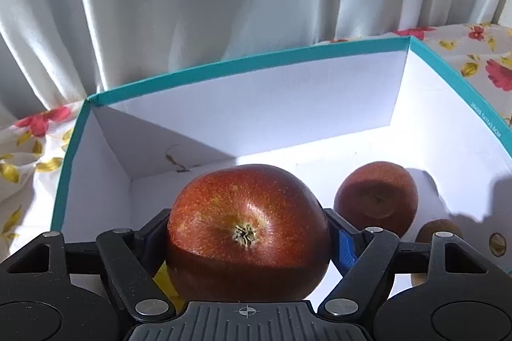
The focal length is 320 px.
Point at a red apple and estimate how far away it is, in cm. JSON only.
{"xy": [246, 231], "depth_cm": 10.1}
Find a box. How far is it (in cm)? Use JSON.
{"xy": [318, 113], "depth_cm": 29.3}
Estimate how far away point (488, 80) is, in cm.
36.2
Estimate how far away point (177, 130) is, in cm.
27.6
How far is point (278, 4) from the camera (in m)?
0.410
